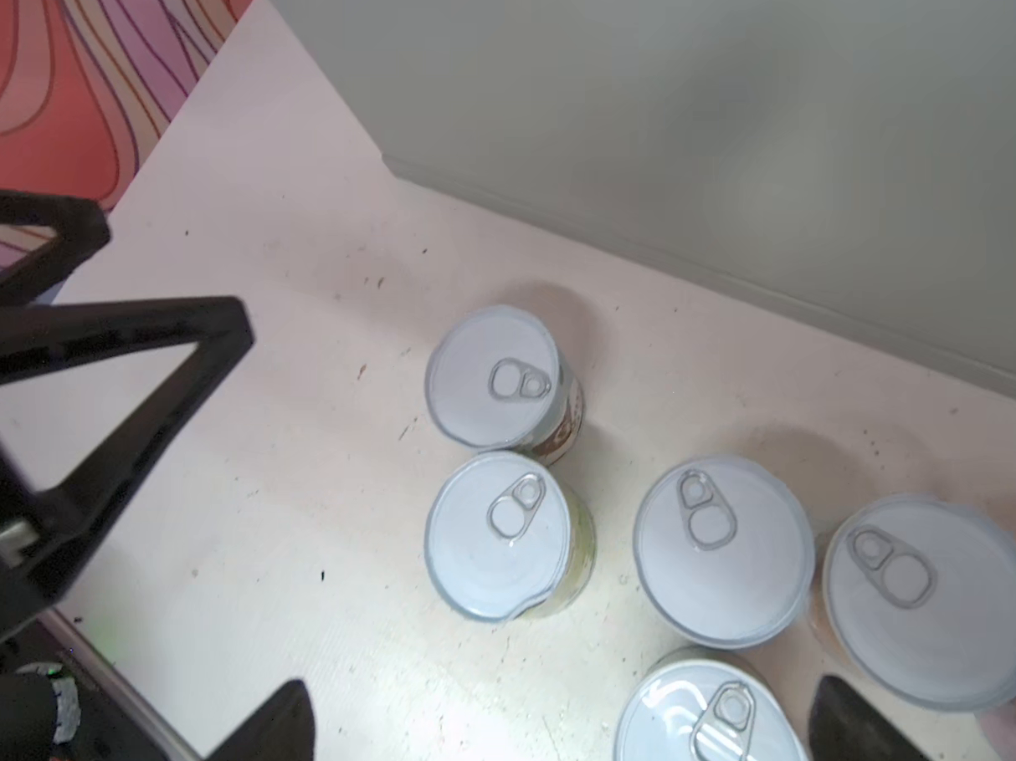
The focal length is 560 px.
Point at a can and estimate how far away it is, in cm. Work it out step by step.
Location: (504, 392)
Edge pixels: (494, 449), (521, 311)
Size in the image = √((521 − 494)² + (449 − 311)²) = 141 px
Actual size ≈ 7.1 cm
Distance from the camera = focal length × actual size ÷ size in the image = 560 × 7.1 ÷ 141 = 28.2 cm
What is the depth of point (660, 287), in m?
0.351
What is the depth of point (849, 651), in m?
0.217
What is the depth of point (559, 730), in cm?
29.0
